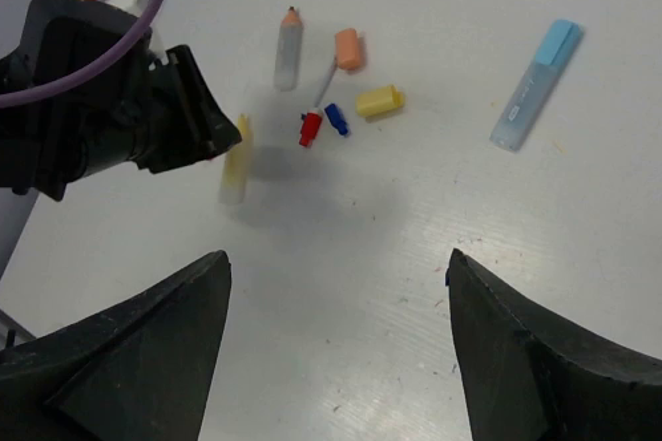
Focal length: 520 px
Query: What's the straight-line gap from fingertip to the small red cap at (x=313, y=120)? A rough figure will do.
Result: approximately 39 cm
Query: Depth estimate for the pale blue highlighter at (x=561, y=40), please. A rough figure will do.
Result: approximately 42 cm
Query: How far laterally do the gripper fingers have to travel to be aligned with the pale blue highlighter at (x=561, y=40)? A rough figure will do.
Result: right: 17 cm
